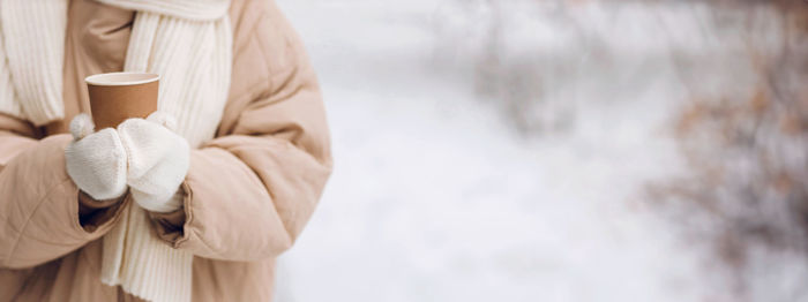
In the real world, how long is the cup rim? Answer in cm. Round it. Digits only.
9

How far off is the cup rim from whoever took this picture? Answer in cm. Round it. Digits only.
107

